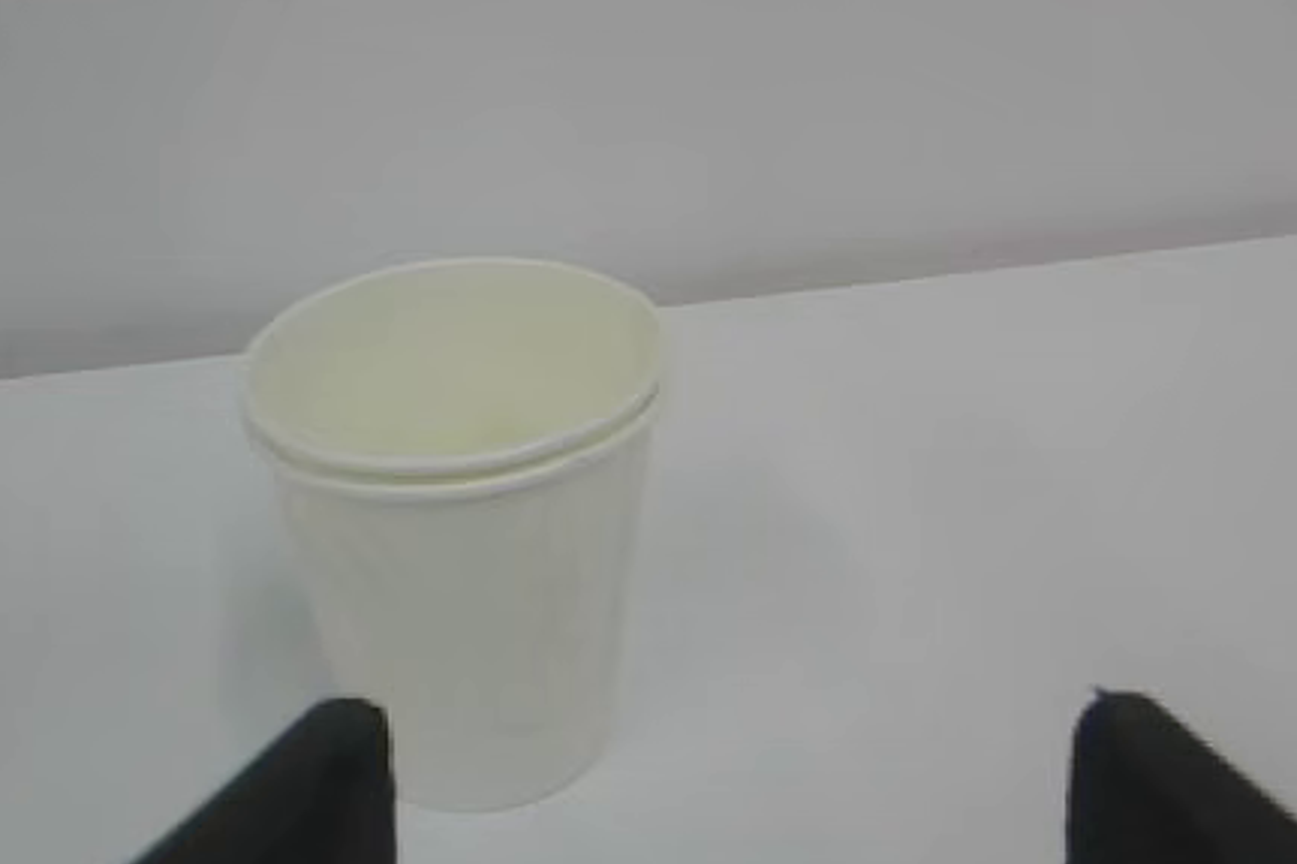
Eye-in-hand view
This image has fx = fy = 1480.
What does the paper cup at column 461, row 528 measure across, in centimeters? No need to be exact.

6

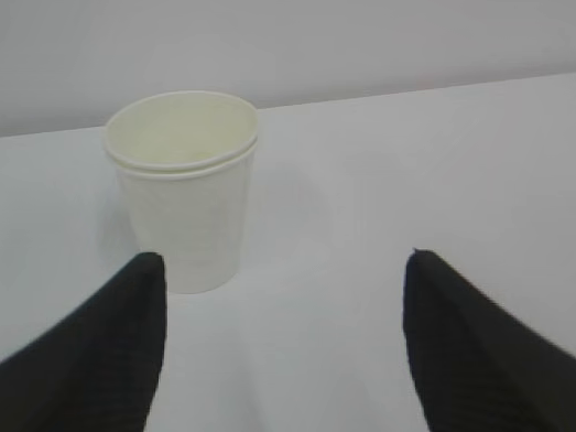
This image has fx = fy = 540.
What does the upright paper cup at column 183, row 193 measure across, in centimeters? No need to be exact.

6

